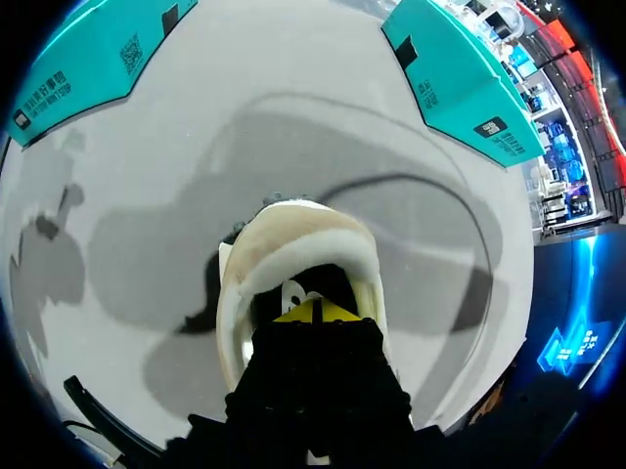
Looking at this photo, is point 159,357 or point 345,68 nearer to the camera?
point 159,357

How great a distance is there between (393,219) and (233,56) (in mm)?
270

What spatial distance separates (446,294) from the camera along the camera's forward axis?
0.724ft

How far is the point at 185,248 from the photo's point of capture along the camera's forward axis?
0.463 feet

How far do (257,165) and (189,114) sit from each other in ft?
0.304

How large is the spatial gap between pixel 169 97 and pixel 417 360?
0.415m

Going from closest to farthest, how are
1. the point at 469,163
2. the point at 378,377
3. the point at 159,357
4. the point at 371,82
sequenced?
the point at 378,377 → the point at 159,357 → the point at 371,82 → the point at 469,163

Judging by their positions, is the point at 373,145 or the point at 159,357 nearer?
the point at 159,357

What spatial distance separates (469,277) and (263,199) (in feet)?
0.982

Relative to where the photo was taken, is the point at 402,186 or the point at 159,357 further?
the point at 402,186

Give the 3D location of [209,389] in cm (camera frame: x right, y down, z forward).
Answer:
(-9.5, 14.8, 12.5)

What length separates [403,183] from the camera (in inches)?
8.51

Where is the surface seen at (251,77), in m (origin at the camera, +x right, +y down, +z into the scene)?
(-0.069, -0.162, 0.177)

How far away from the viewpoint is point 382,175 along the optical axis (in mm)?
208

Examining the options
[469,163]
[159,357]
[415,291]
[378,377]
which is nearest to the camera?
[378,377]

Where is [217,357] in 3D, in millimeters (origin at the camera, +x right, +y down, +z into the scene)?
(-82, 111, 135)

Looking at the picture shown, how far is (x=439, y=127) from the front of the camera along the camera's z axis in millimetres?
247

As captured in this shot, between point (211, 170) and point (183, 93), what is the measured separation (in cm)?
10.6

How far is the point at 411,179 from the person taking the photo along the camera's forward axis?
8.70 inches

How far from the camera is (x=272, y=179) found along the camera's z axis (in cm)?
17.1

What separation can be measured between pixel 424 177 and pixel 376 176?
0.080m

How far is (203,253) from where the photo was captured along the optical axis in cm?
14.6

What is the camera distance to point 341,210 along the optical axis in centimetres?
18.6
